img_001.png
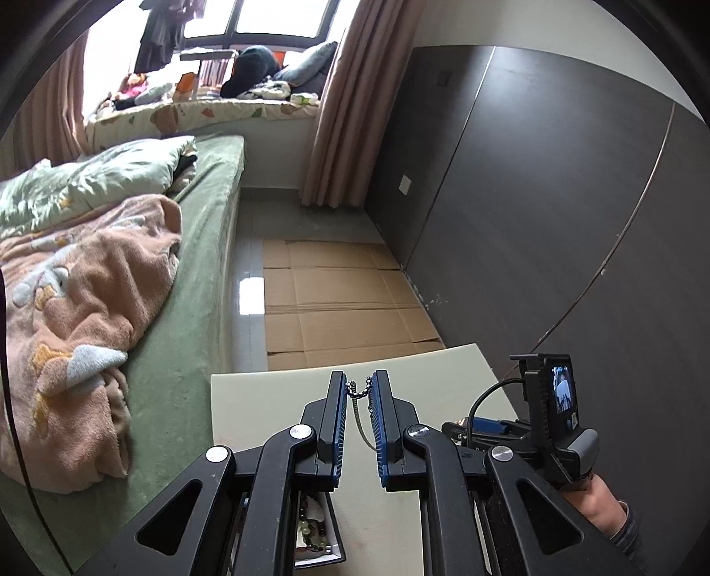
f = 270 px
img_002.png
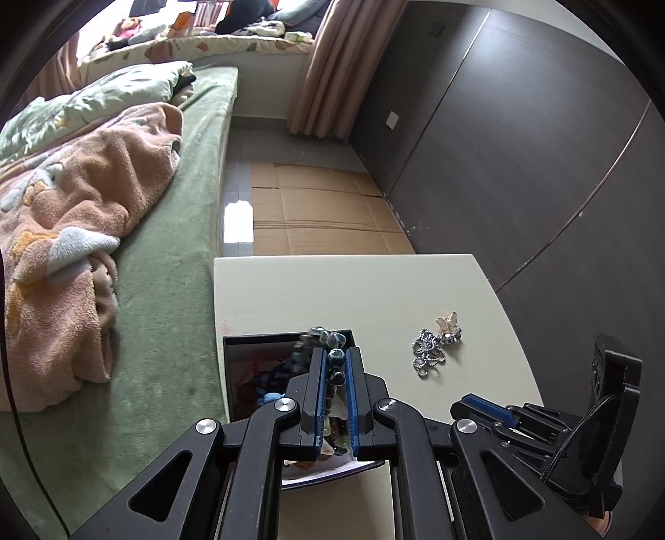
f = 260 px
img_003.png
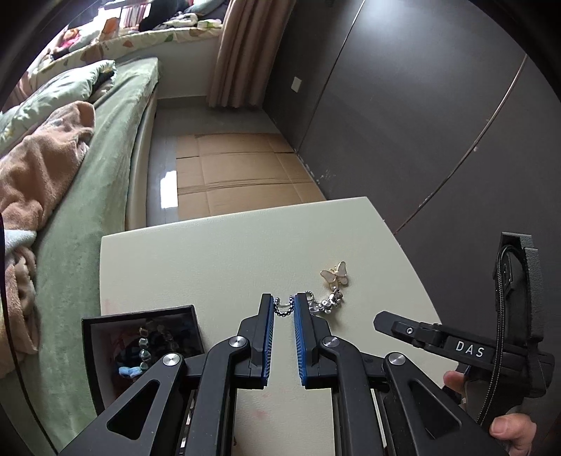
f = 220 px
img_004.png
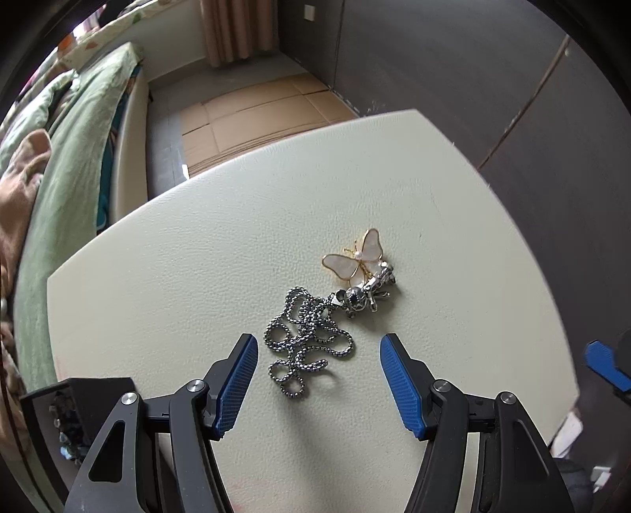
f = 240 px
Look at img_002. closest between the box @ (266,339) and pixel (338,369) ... Pixel (338,369).
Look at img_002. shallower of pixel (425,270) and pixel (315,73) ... Pixel (425,270).
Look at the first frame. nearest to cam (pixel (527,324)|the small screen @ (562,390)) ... The small screen @ (562,390).
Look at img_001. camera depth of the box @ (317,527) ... 21.0 centimeters.
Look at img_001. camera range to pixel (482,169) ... 82.1 centimeters.
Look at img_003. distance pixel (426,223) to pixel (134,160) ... 95.3 centimeters.
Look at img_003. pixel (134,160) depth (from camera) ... 51.8 centimeters.
